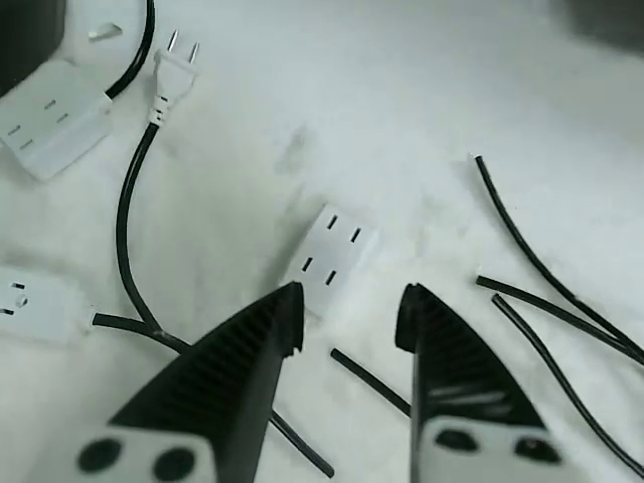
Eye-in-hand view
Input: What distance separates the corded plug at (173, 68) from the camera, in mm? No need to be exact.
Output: 261 mm
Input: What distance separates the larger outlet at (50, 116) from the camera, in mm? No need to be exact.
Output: 247 mm
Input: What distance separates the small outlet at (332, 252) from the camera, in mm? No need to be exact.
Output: 221 mm
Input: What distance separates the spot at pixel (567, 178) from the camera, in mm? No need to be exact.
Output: 228 mm
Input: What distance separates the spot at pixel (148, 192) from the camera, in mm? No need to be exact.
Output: 251 mm
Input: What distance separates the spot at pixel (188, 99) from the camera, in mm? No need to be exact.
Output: 271 mm
